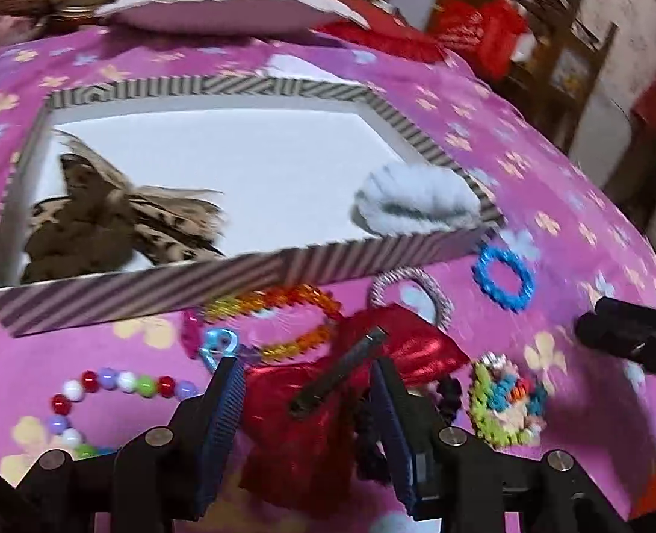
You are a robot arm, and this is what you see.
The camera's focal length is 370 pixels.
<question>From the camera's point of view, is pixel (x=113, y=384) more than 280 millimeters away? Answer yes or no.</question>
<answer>No.</answer>
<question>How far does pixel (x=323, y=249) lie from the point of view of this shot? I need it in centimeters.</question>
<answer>18.4 centimeters.</answer>
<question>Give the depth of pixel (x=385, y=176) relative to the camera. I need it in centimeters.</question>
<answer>24.6 centimeters.</answer>
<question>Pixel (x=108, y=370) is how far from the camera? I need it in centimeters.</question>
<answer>13.8 centimeters.</answer>
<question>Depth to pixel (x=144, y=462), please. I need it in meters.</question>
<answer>0.062 meters.</answer>
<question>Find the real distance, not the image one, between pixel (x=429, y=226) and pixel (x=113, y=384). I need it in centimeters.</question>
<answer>21.4 centimeters.</answer>
